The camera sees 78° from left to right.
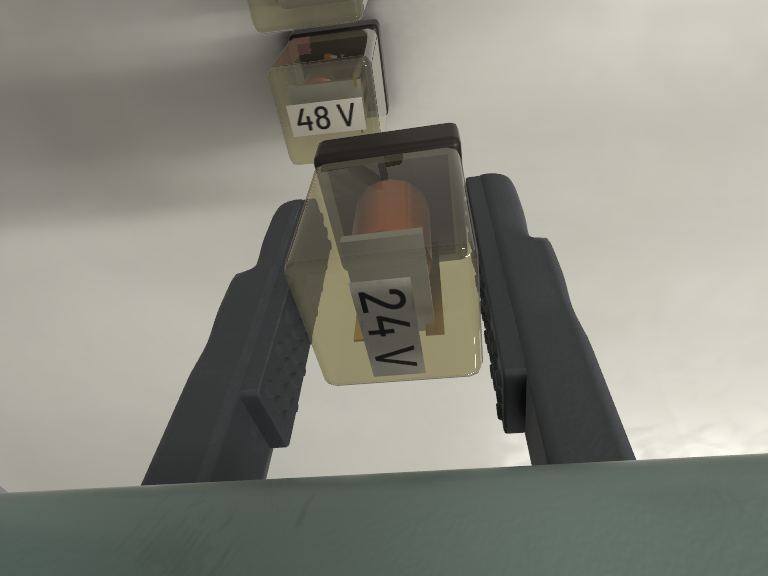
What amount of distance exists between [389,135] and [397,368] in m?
0.06

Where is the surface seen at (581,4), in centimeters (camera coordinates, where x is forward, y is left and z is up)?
(18.6, -7.7, 11.0)

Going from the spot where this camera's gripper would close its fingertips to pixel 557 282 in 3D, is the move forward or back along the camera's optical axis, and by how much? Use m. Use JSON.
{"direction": "back", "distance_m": 0.052}

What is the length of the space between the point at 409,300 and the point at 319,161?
1.90 inches

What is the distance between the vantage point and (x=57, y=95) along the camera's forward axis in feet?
0.71

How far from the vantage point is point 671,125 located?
0.706ft

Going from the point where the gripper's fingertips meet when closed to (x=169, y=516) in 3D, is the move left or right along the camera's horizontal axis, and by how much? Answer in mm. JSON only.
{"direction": "left", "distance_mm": 22}

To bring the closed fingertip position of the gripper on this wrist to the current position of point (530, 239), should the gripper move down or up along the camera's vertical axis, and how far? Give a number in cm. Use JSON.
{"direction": "down", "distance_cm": 1.9}

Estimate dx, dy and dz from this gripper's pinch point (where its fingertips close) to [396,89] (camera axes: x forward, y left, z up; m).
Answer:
(0.078, -0.002, 0.059)

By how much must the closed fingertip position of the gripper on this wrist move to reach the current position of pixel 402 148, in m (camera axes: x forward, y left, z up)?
(-0.019, -0.001, 0.005)

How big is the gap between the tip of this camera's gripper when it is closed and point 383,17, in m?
0.10

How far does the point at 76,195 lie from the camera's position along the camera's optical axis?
9.88 inches

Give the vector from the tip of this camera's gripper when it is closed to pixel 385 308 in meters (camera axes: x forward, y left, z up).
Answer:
(-0.044, 0.003, -0.031)

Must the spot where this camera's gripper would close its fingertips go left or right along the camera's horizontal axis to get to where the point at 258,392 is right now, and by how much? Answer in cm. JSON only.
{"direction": "left", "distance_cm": 2.2}

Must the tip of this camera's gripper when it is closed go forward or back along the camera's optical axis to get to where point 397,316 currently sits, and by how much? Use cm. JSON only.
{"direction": "back", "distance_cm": 4.3}

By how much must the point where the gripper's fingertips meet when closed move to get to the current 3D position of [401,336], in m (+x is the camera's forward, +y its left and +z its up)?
(-0.039, 0.000, -0.037)

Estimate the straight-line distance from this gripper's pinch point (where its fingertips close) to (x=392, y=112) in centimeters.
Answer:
9.9

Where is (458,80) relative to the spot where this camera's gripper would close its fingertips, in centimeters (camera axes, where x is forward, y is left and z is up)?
(7.4, -2.9, 6.2)

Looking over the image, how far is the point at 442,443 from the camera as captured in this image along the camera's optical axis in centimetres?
38.9
